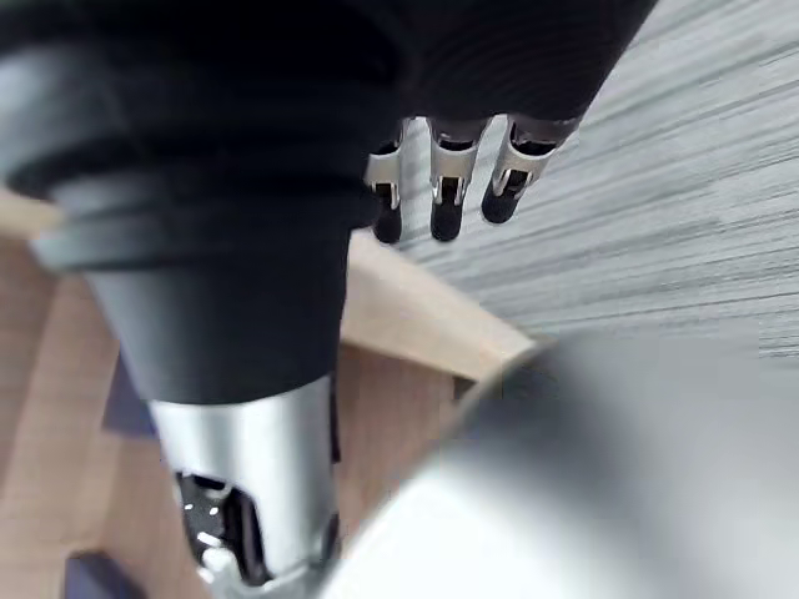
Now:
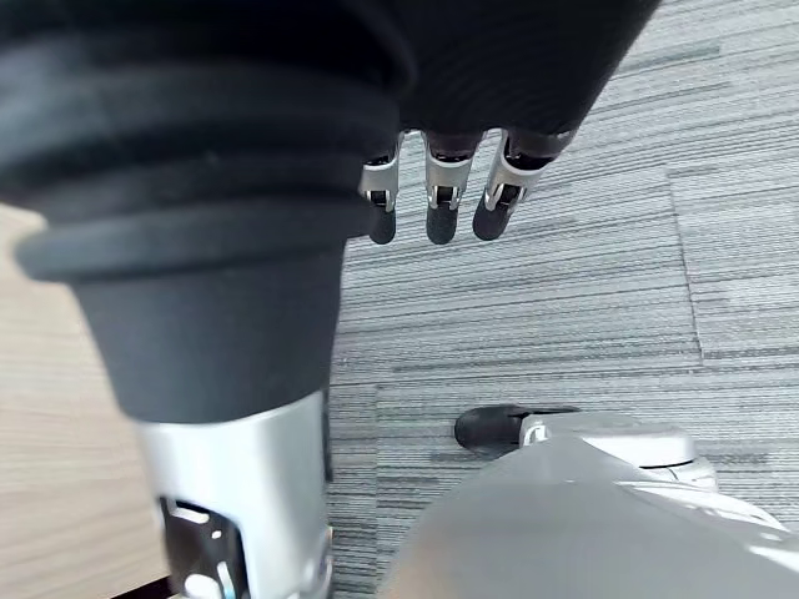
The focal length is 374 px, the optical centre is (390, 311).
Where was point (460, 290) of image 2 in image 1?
[572, 302]
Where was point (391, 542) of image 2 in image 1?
hidden
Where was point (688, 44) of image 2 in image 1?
out of view
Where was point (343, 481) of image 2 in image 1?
hidden
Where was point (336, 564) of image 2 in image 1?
hidden
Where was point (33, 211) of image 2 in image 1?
on the gripper
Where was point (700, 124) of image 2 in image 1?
out of view
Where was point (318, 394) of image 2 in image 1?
on the gripper
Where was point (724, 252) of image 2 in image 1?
out of view
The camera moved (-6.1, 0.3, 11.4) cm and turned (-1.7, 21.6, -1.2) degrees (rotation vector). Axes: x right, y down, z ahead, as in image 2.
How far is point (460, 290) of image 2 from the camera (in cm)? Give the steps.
Match in image 1: (572, 302)
Lens distortion: small
Without the rotation = (572, 302) rotated by (1.7, -21.6, 1.2) degrees = (419, 294)
Parallax in x = 419 - 460 = -41 px
Pixels from centre = 419 - 390 = 29 px
Depth = (focal length * move right - pixels from centre * move ahead) / parallax = (374 * (-6.1) - 29 * 11.4) / (-41) = (-2281.4 - 330.6) / (-41) = -2612 / (-41) = 63.7 cm
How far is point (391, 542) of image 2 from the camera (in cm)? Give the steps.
Match in image 1: hidden, so can't triangulate
Depth: about 57.4 cm
